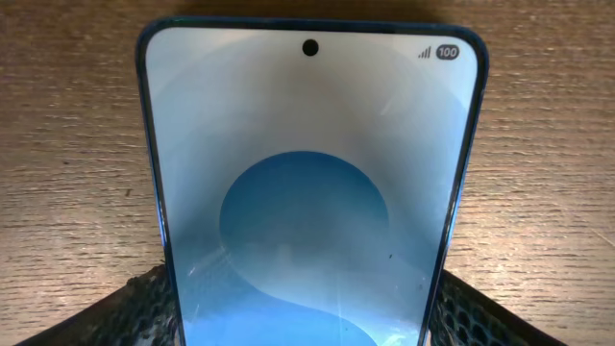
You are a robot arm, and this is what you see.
Could you estimate how far the phone at x=307, y=193 is from the camera?
A. 13.9 centimeters B. 7.5 centimeters
B
Kindly provide the distance between point x=121, y=98 and the phone at x=307, y=193.
A. 2.6 centimeters B. 11.2 centimeters C. 5.4 centimeters
C
distance camera point x=525, y=177
A. 12.7 centimeters B. 27.7 centimeters C. 8.6 centimeters D. 18.7 centimeters
C
Along the viewing direction, how far away is point x=122, y=109?
A. 8.0 centimeters B. 5.3 centimeters C. 2.3 centimeters D. 3.5 centimeters
A
I want to know how far point x=493, y=308 is from the camera.
A. 9.7 centimeters B. 4.7 centimeters C. 6.8 centimeters D. 3.3 centimeters
C
